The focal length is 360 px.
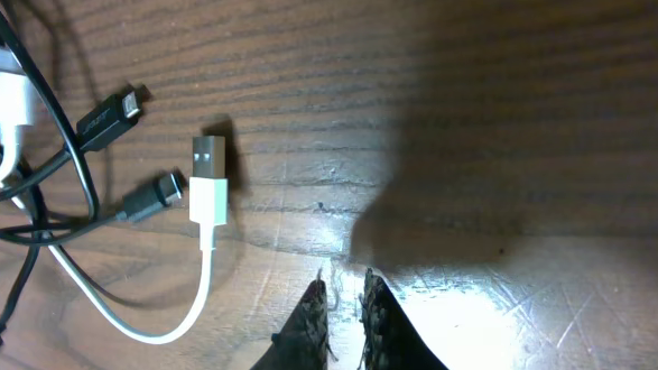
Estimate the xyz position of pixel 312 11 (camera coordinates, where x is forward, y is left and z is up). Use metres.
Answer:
(0.091, 0.004, 0.044)

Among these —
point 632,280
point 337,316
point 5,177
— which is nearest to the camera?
point 632,280

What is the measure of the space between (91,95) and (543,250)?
0.483ft

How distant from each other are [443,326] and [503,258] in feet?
0.091

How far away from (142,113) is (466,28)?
10.1 centimetres

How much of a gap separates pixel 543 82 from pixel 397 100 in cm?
3.2

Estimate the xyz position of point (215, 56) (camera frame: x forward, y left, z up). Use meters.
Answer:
(0.105, 0.032, 0.037)

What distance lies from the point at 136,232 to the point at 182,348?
0.052 meters

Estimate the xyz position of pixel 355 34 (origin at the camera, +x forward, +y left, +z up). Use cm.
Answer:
(8.9, -0.7, 3.7)

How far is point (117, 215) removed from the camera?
13.5cm

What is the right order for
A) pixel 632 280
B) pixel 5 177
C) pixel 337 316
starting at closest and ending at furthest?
pixel 632 280 → pixel 337 316 → pixel 5 177

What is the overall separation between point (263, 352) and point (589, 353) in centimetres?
10.1

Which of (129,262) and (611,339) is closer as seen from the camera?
(611,339)

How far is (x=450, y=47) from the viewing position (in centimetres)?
8.3

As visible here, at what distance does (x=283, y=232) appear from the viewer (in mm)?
114

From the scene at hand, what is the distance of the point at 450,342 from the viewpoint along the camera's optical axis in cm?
10.5

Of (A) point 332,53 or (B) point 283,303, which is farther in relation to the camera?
(B) point 283,303

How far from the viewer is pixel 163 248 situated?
0.135 m

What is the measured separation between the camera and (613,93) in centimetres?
7.4

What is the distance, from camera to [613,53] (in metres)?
0.073

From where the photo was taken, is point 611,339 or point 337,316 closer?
point 611,339

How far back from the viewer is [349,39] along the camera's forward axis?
9.0cm

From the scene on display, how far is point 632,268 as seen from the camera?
0.270ft
